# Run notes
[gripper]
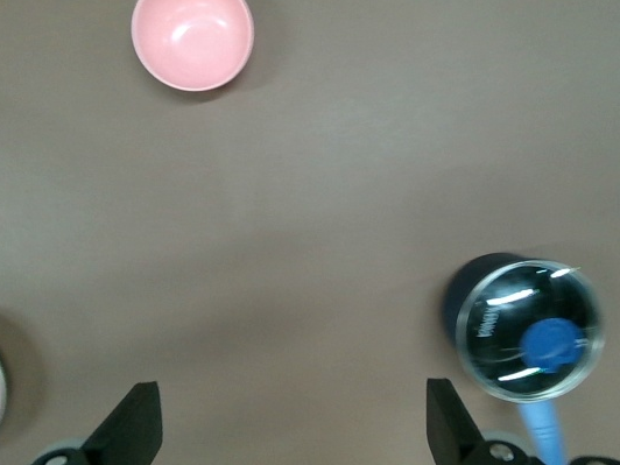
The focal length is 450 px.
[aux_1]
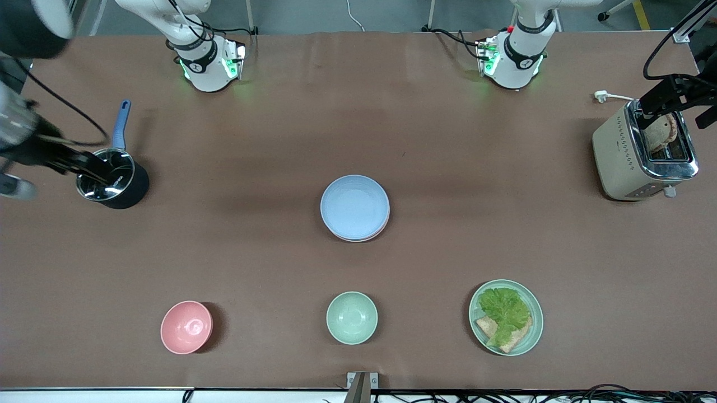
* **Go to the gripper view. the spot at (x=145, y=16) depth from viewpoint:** 20.9 inches
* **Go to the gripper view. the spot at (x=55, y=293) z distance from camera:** 23.5 inches
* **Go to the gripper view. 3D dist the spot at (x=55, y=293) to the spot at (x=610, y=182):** 29.5 inches
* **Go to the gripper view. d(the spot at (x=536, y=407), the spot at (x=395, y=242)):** 10.7 inches
